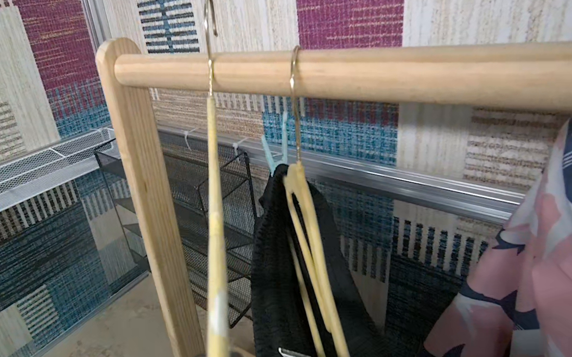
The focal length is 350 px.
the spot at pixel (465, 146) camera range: 45 cm
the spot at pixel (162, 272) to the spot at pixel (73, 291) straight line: 57 cm
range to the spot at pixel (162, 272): 42 cm
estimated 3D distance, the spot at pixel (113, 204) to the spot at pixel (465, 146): 78 cm
